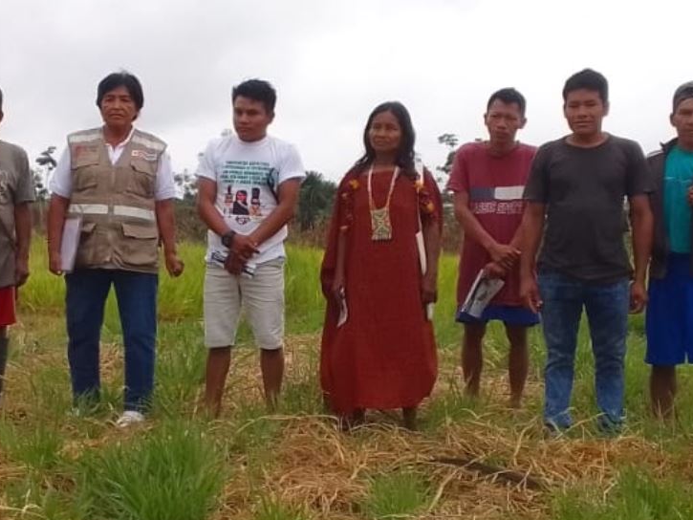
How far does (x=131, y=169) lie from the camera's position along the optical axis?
443cm

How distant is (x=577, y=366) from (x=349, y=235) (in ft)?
8.88

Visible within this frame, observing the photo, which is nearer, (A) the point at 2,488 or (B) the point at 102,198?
(A) the point at 2,488

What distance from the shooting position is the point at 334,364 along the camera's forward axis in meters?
4.48

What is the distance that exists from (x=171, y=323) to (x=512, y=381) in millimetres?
3651

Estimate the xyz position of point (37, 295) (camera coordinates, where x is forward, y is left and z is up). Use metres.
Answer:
(8.58, 2.54, -0.30)

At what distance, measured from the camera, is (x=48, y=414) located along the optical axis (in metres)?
4.24

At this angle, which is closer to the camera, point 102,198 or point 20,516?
point 20,516

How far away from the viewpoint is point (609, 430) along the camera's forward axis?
4.46 metres

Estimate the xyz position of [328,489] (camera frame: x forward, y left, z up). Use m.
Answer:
(3.49, 0.06, -0.76)

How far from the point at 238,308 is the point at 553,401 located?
137 centimetres

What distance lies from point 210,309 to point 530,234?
1.38 metres

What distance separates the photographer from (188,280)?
9162 mm

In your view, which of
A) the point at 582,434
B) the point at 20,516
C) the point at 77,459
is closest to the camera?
the point at 20,516

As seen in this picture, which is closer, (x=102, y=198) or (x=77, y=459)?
(x=77, y=459)

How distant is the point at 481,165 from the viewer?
4956 millimetres

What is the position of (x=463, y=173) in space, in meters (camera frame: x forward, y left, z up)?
(5.01, -0.53, 0.39)

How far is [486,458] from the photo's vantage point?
3.91 m

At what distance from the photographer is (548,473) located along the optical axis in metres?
3.76

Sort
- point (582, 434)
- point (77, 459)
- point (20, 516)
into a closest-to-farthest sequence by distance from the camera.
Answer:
point (20, 516) < point (77, 459) < point (582, 434)

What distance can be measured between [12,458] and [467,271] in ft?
7.63

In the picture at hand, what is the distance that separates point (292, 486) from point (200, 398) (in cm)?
146

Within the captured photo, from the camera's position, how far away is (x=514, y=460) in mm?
3886
